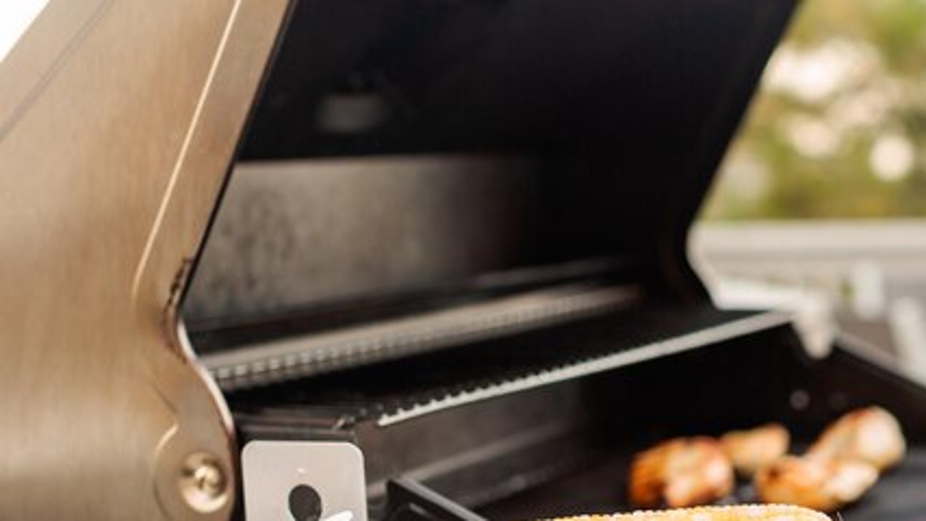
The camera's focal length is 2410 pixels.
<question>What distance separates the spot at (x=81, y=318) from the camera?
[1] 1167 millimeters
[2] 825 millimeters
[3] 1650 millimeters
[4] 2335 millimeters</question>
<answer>[1]</answer>
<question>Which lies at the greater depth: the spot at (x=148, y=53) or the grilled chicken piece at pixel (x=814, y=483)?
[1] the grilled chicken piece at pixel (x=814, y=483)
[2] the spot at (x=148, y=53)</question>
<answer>[1]</answer>
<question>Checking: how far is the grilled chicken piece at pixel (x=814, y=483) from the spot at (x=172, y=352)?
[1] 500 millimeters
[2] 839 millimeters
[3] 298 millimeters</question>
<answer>[1]</answer>
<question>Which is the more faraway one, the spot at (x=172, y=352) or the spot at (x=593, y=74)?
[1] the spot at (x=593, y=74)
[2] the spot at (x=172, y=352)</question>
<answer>[1]</answer>
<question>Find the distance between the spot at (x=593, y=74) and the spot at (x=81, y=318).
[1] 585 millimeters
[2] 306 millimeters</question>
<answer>[1]</answer>
